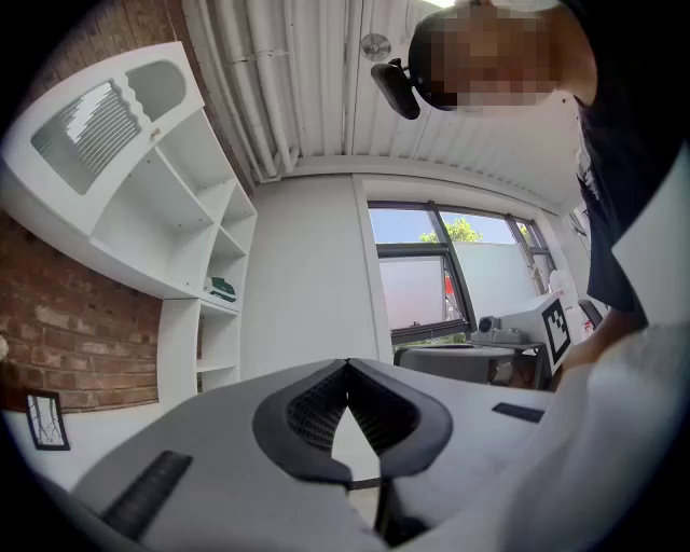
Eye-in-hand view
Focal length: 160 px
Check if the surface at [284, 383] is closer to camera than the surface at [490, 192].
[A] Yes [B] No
A
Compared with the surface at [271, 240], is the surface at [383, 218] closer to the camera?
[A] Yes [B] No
B
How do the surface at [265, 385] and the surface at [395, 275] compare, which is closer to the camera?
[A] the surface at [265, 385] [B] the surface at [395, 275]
A
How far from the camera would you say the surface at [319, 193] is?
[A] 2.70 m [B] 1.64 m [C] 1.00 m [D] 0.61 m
B
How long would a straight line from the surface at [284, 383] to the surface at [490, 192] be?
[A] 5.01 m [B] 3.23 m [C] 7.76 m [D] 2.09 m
B
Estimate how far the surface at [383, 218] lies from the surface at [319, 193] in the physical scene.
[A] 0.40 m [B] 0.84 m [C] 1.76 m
B
